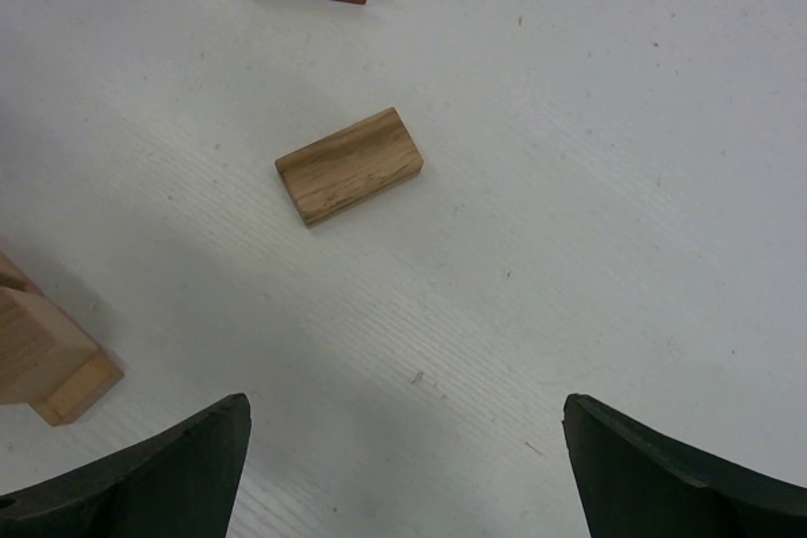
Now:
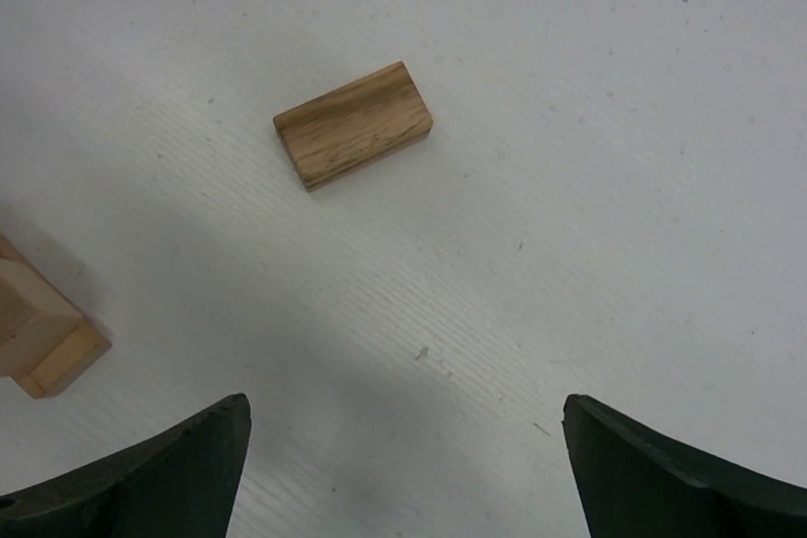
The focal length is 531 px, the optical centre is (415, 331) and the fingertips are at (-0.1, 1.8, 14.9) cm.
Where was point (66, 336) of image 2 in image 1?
[81, 366]
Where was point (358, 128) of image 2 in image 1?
[354, 169]
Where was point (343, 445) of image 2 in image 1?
[344, 467]
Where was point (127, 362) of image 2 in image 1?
[138, 390]
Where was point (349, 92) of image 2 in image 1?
[345, 136]
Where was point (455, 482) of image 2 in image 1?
[451, 500]
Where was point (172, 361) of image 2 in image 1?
[181, 388]
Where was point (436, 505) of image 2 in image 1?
[434, 523]
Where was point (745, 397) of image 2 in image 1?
[729, 414]
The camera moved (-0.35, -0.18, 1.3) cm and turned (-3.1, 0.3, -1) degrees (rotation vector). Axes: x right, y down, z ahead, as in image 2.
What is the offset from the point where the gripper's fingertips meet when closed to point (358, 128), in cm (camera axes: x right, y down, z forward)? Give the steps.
In image 1: (354, 169)
Lens distortion: small
Corrected for the turn = (354, 169) rotated by (3.1, -0.3, 1) degrees = (353, 136)
Disparity in y = 136 - 128 = 8 px, too small to triangulate
Estimated depth: about 21.5 cm
Right of the camera = (x - centre x) * depth / focal length = (358 - 415) * 21.5 / 531 = -2.3 cm
Down from the camera = (y - centre y) * depth / focal length = (128 - 331) * 21.5 / 531 = -8.2 cm
Offset = (right, down, depth) - fingertips = (-2.3, -8.2, 21.5) - (-0.1, 1.8, 14.9) = (-2.2, -10.0, 6.6) cm
If I closed now, would that point be between the fingertips? no
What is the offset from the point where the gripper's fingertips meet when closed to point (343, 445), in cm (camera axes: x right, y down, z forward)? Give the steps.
In image 1: (344, 467)
Lens distortion: small
Corrected for the turn = (344, 467) rotated by (3.1, -0.3, 1) degrees = (340, 436)
Disparity in y = 436 - 445 = -9 px, too small to triangulate
Estimated depth: about 22.2 cm
Right of the camera = (x - centre x) * depth / focal length = (343 - 415) * 22.2 / 531 = -3.0 cm
Down from the camera = (y - centre y) * depth / focal length = (445 - 331) * 22.2 / 531 = 4.8 cm
Offset = (right, down, depth) - fingertips = (-3.0, 4.8, 22.2) - (-0.1, 1.8, 14.9) = (-2.9, 3.0, 7.3) cm
If I closed now, would that point be between the fingertips? no
